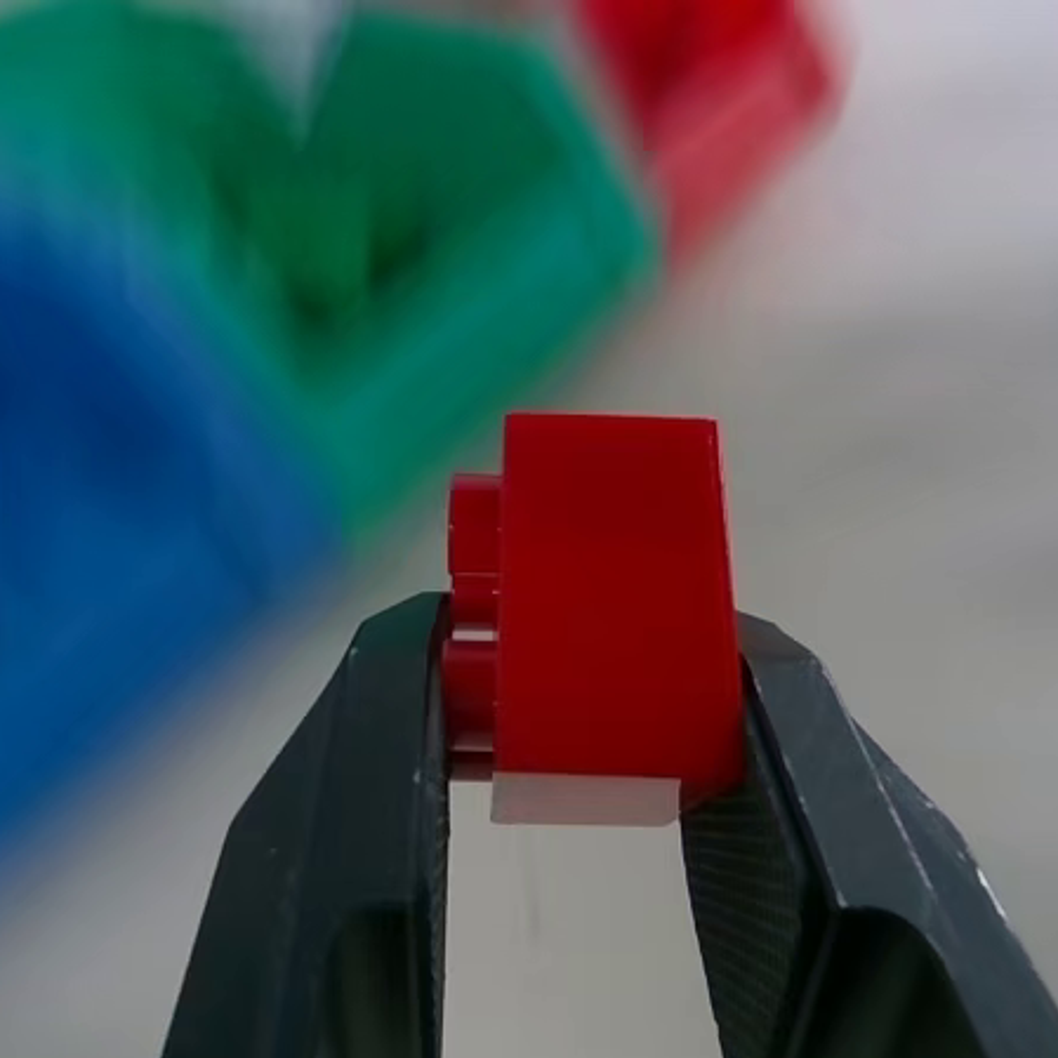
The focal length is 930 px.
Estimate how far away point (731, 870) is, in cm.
7.3
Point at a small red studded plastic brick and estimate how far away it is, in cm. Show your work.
Pixel: (609, 597)
Opposite edges: (592, 415), (592, 823)
Apparent span = 823 - 415 = 408 px
Physical span ≈ 3.6 cm
Distance from the camera = focal length * physical span / apparent span = 930 * 3.6 / 408 = 8.2 cm
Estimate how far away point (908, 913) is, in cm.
5.7
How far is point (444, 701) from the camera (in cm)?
7.8
